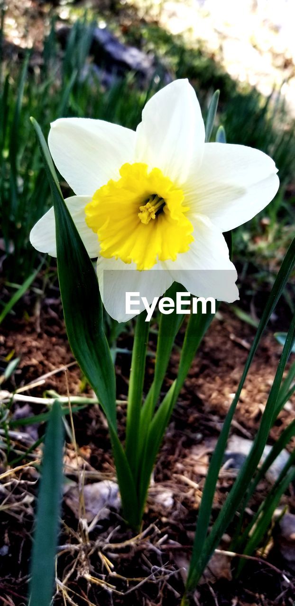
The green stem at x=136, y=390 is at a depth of 314 mm.
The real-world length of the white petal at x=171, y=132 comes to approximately 40 mm.
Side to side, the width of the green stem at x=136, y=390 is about 6 mm.
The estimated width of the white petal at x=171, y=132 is 27 mm.
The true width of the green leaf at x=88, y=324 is 14 mm.
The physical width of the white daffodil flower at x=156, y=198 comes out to 103 mm.
